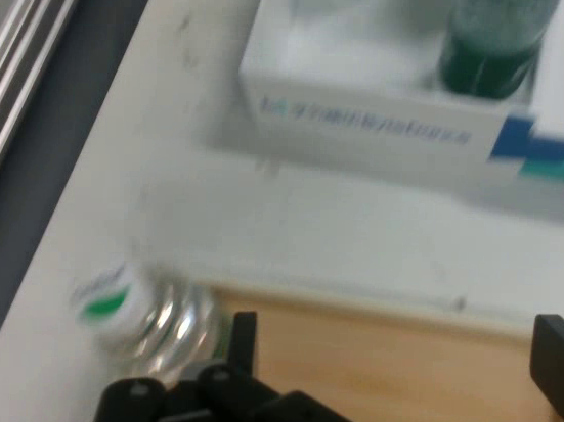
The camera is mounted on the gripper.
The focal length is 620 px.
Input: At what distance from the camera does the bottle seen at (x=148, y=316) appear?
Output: approx. 28.2 centimeters
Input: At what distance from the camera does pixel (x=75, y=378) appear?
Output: approx. 45.0 centimeters
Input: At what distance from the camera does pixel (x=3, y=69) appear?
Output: approx. 52.9 centimeters
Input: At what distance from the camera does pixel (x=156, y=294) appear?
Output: approx. 29.0 centimeters
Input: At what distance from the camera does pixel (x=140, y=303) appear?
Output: approx. 27.3 centimeters
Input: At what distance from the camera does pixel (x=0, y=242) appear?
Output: approx. 52.0 centimeters
